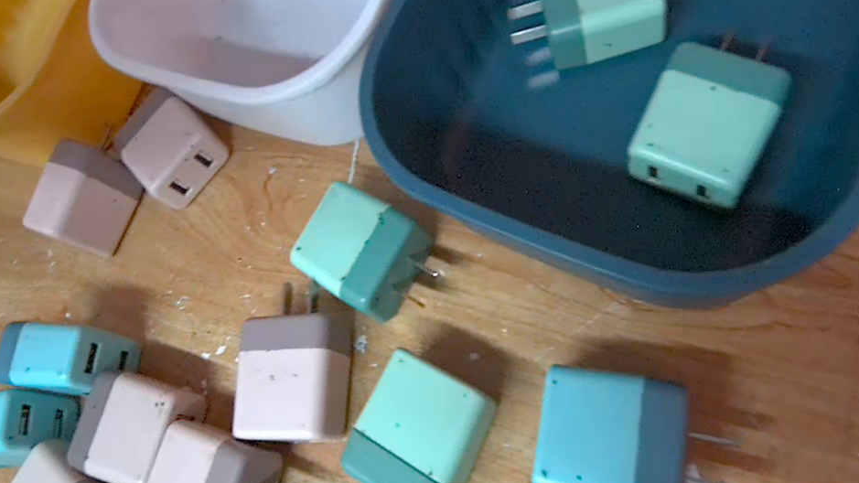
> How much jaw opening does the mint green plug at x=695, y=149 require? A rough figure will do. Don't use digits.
four centimetres
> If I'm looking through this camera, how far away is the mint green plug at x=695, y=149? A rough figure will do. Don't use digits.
twenty-one centimetres
